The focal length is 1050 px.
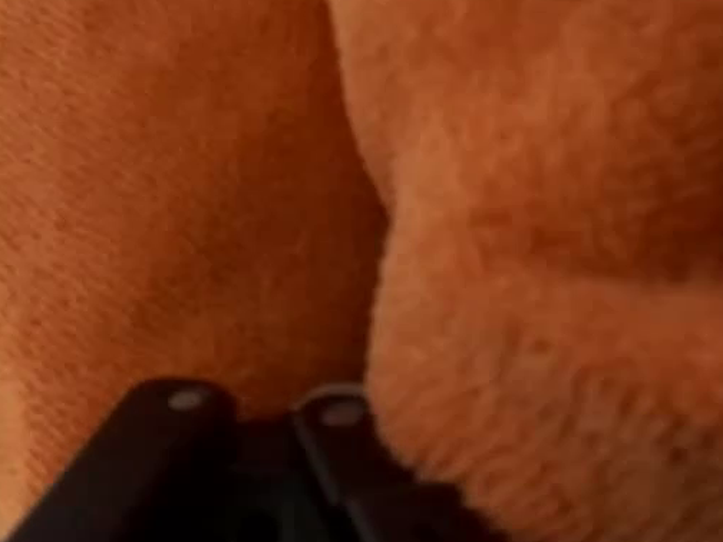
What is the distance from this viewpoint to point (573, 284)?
0.324ft

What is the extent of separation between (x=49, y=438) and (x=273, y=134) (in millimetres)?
50

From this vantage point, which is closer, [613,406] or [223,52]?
[613,406]

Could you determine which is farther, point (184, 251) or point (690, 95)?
point (184, 251)

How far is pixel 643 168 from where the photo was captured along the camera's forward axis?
97 mm

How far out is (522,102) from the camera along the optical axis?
0.102m

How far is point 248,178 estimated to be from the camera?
13.8cm

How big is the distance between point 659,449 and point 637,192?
0.076ft

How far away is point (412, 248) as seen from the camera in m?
0.107

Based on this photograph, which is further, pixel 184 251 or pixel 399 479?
pixel 184 251

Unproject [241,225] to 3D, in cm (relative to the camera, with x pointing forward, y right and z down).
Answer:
(13.8, -1.6, -0.6)

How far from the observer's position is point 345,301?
139 mm

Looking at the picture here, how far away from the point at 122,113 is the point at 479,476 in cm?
7.0

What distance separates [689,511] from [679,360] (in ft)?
0.041

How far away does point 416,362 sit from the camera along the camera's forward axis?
0.346 ft

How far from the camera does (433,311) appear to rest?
0.338 feet

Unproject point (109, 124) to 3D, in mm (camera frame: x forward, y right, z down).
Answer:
(138, -34, -20)

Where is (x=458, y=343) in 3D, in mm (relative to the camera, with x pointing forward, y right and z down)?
(101, 9, 7)

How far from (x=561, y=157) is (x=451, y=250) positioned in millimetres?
14

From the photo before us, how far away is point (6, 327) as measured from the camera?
0.457 feet
